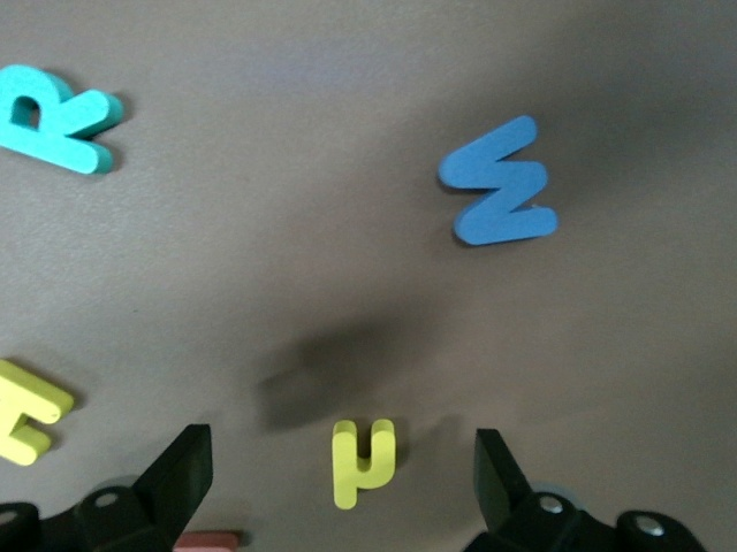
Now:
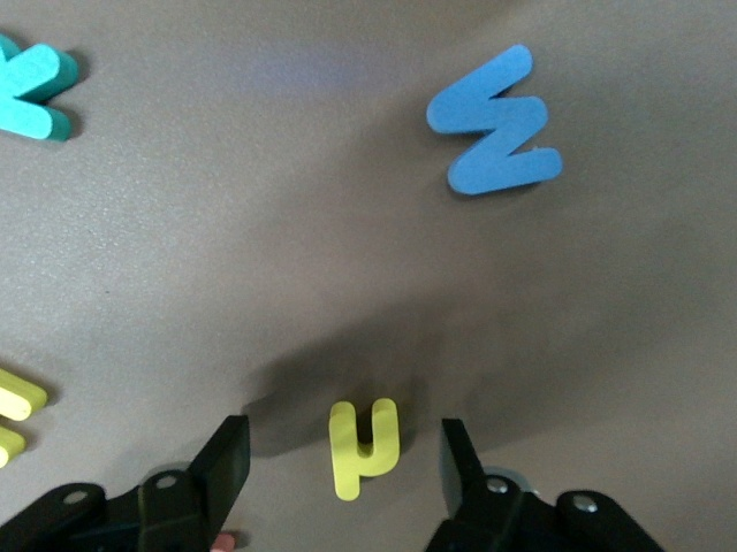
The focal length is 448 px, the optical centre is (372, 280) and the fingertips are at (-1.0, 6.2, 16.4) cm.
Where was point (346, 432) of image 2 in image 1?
[347, 449]
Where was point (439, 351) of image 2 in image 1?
[436, 379]
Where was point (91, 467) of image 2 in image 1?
[109, 465]
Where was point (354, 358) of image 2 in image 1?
[357, 381]
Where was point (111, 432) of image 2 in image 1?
[130, 436]
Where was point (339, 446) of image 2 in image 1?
[340, 461]
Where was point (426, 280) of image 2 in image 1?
[428, 315]
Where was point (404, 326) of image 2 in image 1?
[405, 356]
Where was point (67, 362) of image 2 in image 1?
[94, 372]
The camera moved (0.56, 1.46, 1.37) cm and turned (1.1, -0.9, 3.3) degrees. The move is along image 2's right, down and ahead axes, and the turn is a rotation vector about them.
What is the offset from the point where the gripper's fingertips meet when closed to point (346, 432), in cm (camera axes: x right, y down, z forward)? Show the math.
Same point in image 1: (347, 449)
Lens distortion: small
Without the rotation = (347, 449) rotated by (-1.1, 0.9, -3.3) degrees = (364, 460)
Parallax in y = 460 - 432 = 28 px
Pixels from centre = 460 - 280 = 180 px
Depth = (focal length * move down - pixels from centre * move ahead) / parallax = (448 * 1.46 - 180 * 1.37) / 28 = (654.08 - 246.6) / 28 = 407.48 / 28 = 14.6 cm
Right of the camera = (x - centre x) * depth / focal length = (346 - 372) * 14.6 / 448 = -0.8 cm
Down from the camera = (y - centre y) * depth / focal length = (432 - 280) * 14.6 / 448 = 5.0 cm
From the fingertips = (right, down, depth) - fingertips = (-0.8, 5.0, 14.6) - (-1.0, 6.2, 16.4) = (0.2, -1.2, -1.8) cm
Would closing now pinch that exact spot? maybe
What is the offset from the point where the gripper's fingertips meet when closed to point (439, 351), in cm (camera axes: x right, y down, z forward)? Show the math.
Same point in image 1: (436, 379)
Lens distortion: small
Without the rotation = (436, 379) rotated by (-1.1, 0.9, -3.3) degrees = (449, 384)
Parallax in y = 384 - 351 = 33 px
Pixels from centre = 384 - 280 = 104 px
Depth = (focal length * move down - pixels from centre * move ahead) / parallax = (448 * 1.46 - 104 * 1.37) / 33 = (654.08 - 142.48) / 33 = 511.6 / 33 = 15.5 cm
Right of the camera = (x - centre x) * depth / focal length = (439 - 372) * 15.5 / 448 = 2.3 cm
Down from the camera = (y - centre y) * depth / focal length = (351 - 280) * 15.5 / 448 = 2.5 cm
From the fingertips = (right, down, depth) - fingertips = (2.3, 2.5, 15.5) - (-1.0, 6.2, 16.4) = (3.3, -3.7, -0.9) cm
Would closing now pinch that exact spot? no
